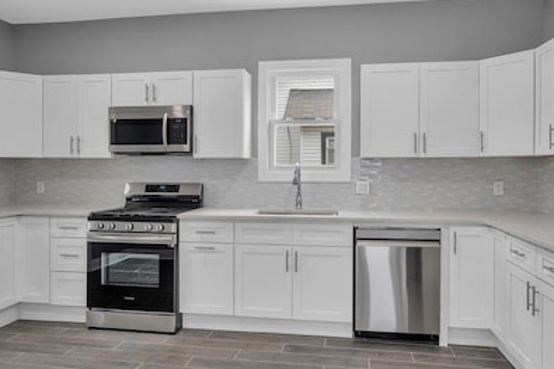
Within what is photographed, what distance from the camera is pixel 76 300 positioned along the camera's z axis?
389 centimetres

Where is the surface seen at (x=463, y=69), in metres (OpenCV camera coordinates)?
(1.51, -0.93, 3.61)

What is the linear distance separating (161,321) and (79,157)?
173 cm

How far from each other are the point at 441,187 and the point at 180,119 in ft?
7.71

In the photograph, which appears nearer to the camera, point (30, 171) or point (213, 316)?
point (213, 316)

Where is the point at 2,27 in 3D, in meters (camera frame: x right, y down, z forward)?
(-2.75, -1.58, 4.51)

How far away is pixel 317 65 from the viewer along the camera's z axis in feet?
13.3

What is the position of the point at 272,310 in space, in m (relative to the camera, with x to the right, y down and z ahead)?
(-0.03, 0.99, 3.62)

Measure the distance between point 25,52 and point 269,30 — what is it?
2562 millimetres

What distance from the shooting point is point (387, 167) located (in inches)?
158

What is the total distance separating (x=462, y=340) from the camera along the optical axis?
11.2ft

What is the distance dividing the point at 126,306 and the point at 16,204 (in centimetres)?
188

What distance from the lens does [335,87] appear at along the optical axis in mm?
4085

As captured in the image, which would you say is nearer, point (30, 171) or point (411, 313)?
point (411, 313)

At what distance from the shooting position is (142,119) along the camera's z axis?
13.0ft

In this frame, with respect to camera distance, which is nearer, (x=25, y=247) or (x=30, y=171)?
(x=25, y=247)

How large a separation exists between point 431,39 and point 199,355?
10.5ft

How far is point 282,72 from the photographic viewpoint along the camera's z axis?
4.12m

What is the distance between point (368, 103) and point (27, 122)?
310 cm

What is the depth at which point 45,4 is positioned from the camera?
13.3ft

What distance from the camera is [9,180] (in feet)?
15.1
